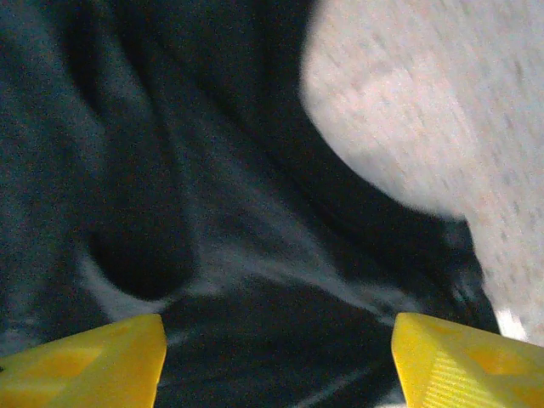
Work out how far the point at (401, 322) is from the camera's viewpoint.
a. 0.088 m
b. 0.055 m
a
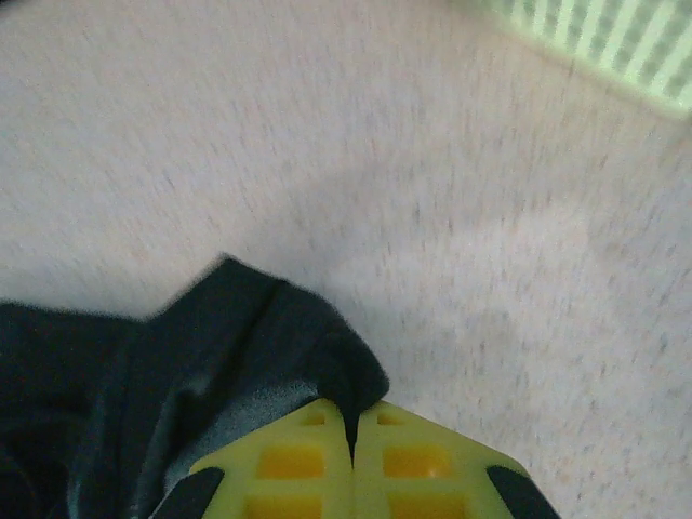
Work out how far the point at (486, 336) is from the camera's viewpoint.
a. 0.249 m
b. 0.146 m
a
